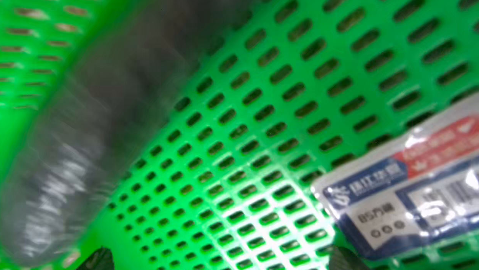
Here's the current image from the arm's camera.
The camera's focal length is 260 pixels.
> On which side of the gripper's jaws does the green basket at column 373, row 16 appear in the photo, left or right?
Right.
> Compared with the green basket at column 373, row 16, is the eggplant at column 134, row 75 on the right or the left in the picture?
Left.
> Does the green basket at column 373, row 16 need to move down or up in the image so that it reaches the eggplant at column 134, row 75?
Down.
